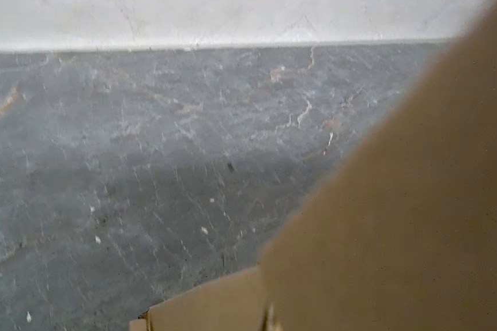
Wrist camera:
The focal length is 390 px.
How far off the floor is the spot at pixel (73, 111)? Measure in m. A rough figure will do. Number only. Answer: 0.00
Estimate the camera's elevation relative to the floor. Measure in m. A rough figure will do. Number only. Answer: 0.22
